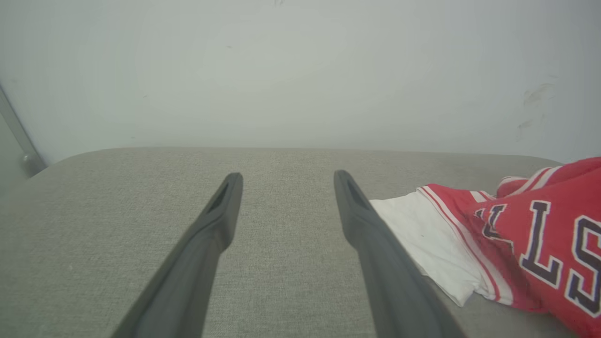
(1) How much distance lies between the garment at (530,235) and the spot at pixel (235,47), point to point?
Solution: 0.566 meters.
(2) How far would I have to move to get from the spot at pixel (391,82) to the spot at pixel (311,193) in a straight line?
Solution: 0.411 meters.
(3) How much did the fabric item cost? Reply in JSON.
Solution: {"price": null, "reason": "The photo doesn't show what it cost."}
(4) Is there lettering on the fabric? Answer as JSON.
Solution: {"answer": "yes"}
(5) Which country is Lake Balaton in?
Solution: Lake Balaton is in Hungary.
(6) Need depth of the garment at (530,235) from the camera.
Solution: 0.189 meters.
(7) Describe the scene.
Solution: Two dark gripper fingers reach over a grey, textured surface with a plain pale wall behind it. On the right lies a crumpled piece of red and white fabric with large lettering, partly cut off by the edge of the photo.
